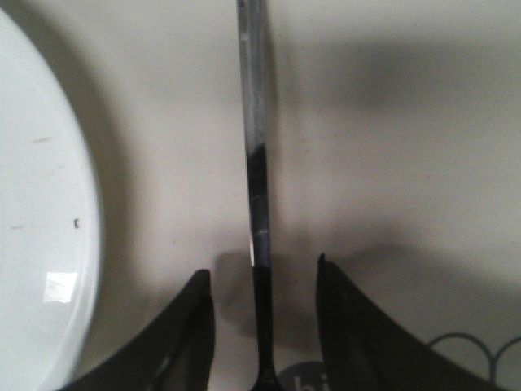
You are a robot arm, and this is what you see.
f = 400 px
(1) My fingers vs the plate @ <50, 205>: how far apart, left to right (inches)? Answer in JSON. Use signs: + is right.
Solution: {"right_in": -2.8}
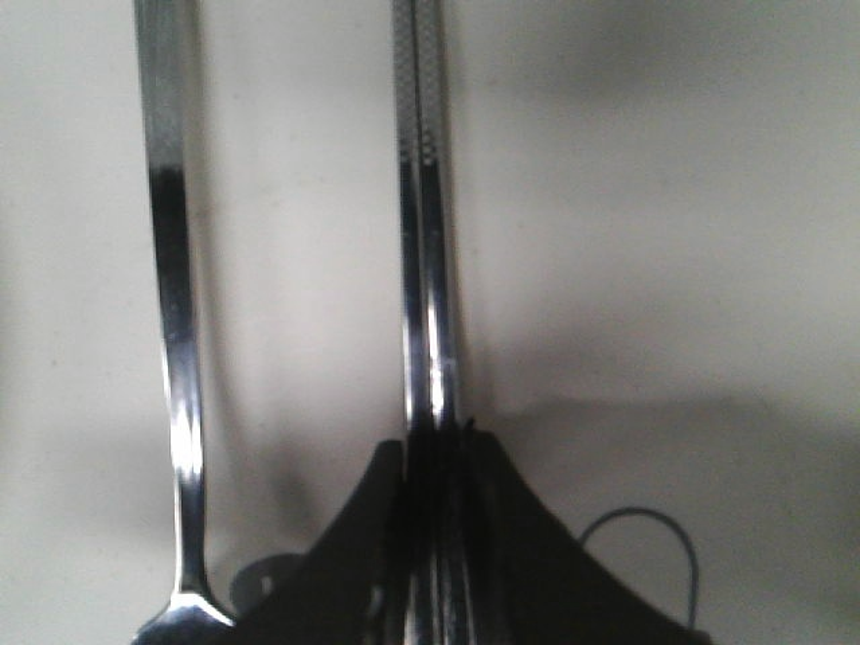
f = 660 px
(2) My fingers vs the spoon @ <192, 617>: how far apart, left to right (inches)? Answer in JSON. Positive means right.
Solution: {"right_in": -1.8}
